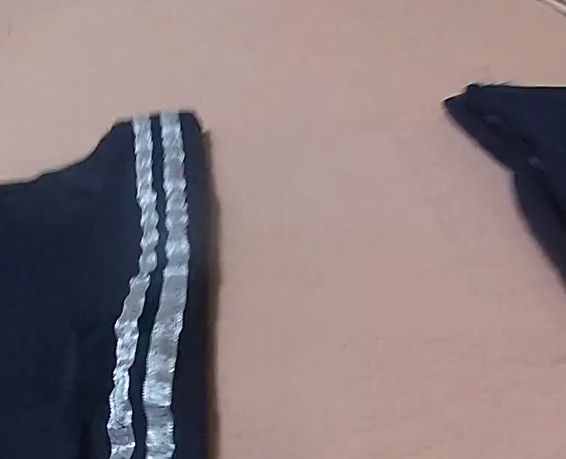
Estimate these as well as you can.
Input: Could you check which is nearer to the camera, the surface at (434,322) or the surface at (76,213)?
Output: the surface at (434,322)
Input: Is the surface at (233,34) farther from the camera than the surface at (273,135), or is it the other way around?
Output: the surface at (233,34)
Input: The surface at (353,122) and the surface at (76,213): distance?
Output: 0.156 m
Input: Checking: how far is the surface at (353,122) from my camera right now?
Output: 0.248 m
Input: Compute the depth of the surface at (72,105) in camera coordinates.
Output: 0.335 m
